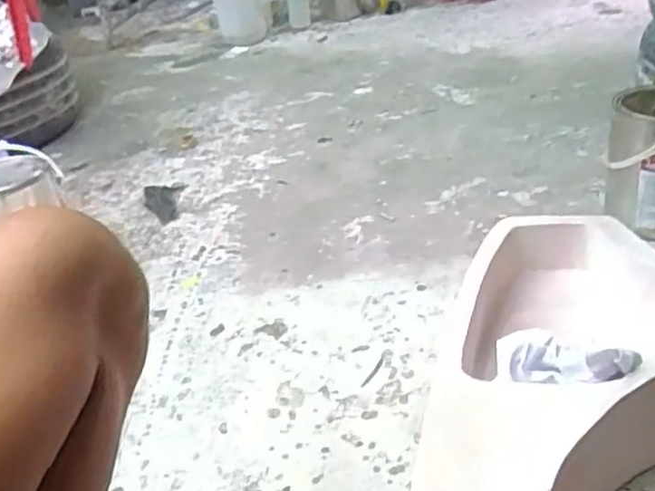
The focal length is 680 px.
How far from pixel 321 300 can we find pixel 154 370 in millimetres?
274

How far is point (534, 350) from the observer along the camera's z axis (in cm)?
68.3

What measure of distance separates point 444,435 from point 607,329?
0.315m

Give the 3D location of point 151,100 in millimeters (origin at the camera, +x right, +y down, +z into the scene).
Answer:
(-554, -460, 2165)

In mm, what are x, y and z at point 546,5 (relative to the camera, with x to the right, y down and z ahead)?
(865, -946, 2644)

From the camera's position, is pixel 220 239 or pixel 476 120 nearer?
pixel 220 239

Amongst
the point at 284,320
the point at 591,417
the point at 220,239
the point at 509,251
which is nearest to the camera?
the point at 591,417

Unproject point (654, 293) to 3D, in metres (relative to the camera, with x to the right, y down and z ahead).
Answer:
(0.395, 0.059, 0.805)

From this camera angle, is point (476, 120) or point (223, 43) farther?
point (223, 43)

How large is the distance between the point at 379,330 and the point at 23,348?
65.8 centimetres

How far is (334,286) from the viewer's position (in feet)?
3.626

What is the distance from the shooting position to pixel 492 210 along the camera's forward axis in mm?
1269

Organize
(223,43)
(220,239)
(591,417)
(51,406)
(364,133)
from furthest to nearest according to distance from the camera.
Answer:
(223,43) → (364,133) → (220,239) → (591,417) → (51,406)

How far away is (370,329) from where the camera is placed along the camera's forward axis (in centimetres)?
98.8

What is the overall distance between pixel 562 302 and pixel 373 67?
1.486 m

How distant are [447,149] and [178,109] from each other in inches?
35.87

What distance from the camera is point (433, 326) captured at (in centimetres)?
97.0

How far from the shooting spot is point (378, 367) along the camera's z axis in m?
0.912

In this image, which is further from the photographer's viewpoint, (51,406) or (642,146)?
(642,146)

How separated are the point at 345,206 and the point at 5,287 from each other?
989mm

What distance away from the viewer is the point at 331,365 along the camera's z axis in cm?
93.1

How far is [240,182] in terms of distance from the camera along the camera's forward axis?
1.516m

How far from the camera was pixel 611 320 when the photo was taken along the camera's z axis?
0.839 m
